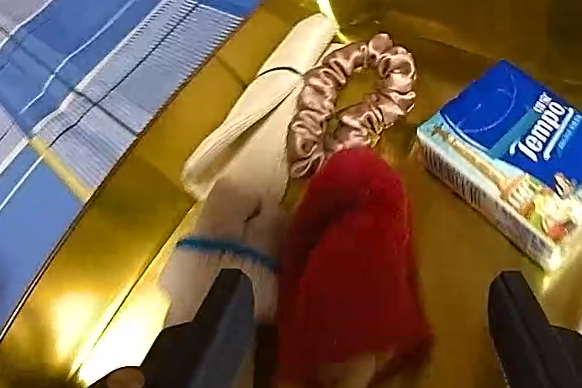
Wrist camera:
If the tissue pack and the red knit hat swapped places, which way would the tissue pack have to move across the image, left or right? Left
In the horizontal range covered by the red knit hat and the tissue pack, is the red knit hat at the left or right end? Left
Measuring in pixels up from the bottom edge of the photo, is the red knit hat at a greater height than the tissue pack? No
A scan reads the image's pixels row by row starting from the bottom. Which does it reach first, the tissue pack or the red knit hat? The red knit hat
